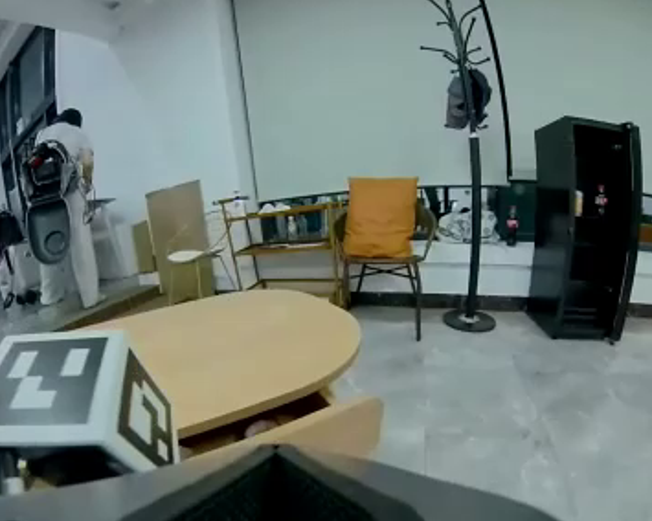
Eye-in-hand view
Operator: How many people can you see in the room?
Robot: There is one person in view.
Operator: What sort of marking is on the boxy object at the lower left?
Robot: Black and white square marker patterns
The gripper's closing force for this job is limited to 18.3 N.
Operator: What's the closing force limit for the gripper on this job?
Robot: The closing force is limited to 18.3 N.
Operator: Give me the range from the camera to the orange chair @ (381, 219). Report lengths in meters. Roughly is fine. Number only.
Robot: 1.5
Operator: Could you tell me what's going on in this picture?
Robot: A room with a rounded wooden table, a chair with an orange cushion, a coat stand and an open dark cabinet, while a person in pale clothes stands at the left with their back turned.
